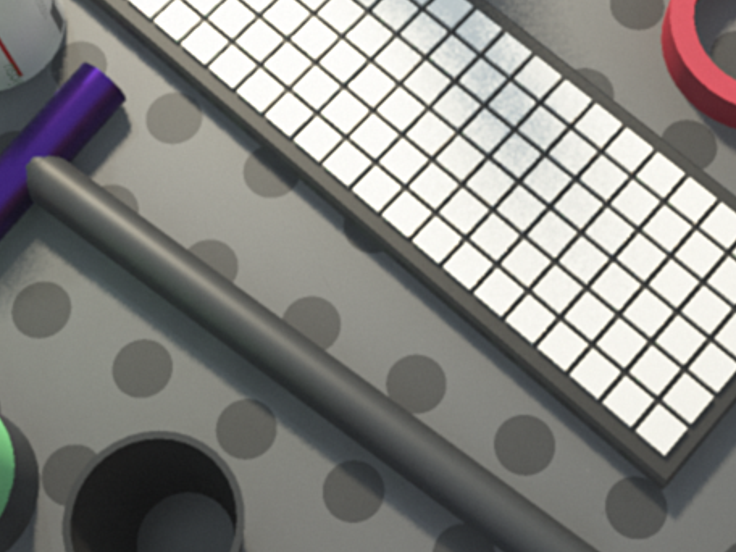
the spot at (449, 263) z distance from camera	592 mm
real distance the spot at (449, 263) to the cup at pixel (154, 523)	176 mm
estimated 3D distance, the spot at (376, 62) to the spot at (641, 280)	166 mm
